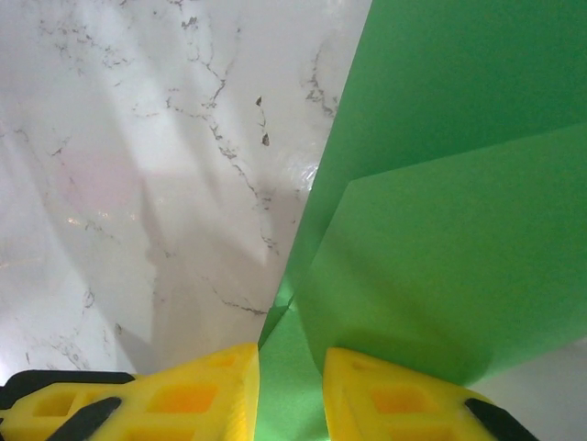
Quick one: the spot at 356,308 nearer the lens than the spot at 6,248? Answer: Yes
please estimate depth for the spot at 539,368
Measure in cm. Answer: 6.6 cm
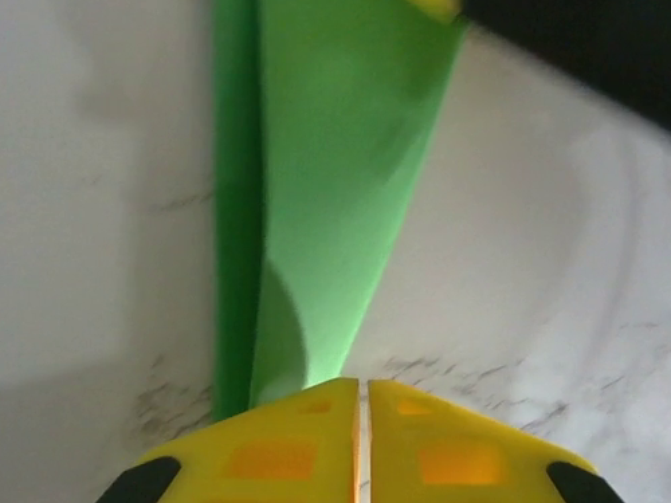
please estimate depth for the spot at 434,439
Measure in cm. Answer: 6.9 cm
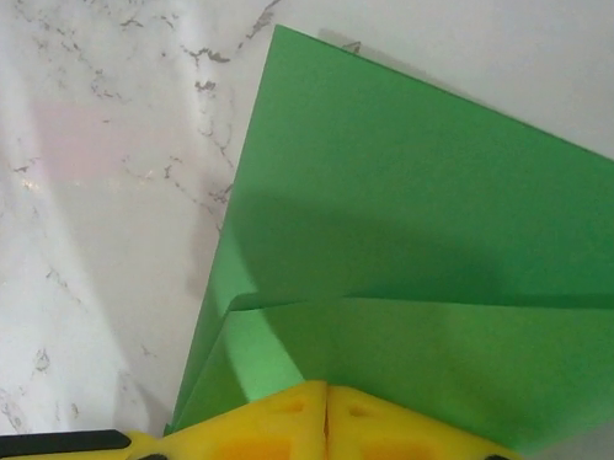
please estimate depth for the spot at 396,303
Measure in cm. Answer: 8.1 cm
